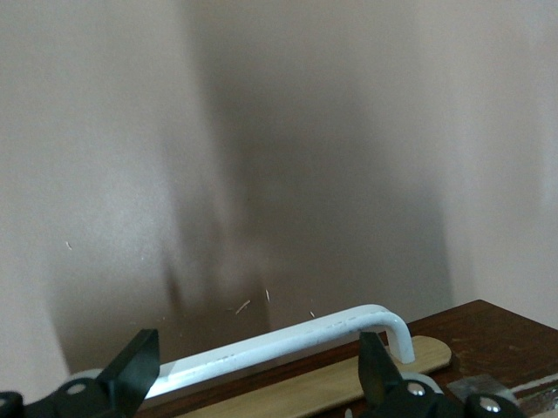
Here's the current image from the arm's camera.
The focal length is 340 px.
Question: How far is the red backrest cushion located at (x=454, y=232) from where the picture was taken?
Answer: not in frame

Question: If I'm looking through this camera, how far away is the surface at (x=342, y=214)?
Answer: about 31.1 centimetres

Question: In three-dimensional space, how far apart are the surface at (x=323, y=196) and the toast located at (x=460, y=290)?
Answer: not found

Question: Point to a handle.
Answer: (x=288, y=340)

